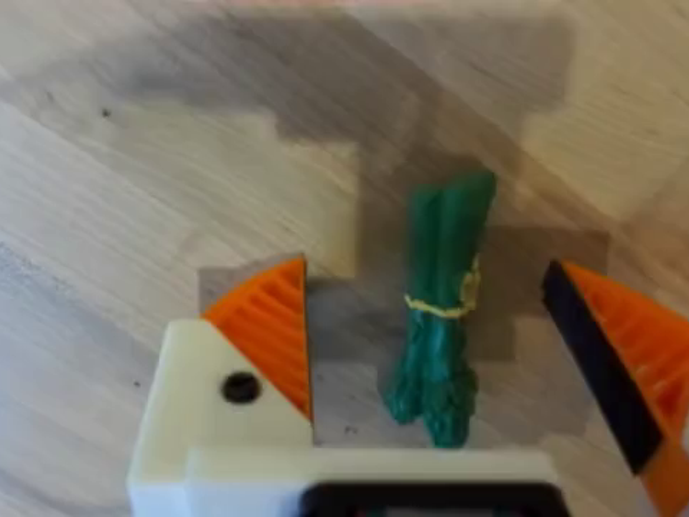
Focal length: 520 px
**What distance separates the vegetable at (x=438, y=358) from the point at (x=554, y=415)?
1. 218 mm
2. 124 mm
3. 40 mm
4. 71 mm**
4.

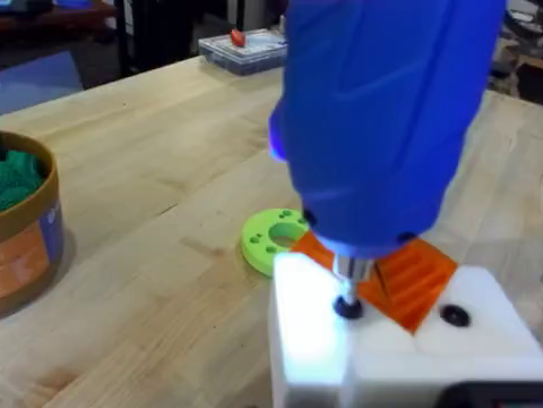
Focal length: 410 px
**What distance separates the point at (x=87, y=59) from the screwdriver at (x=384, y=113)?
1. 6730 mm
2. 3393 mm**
2.

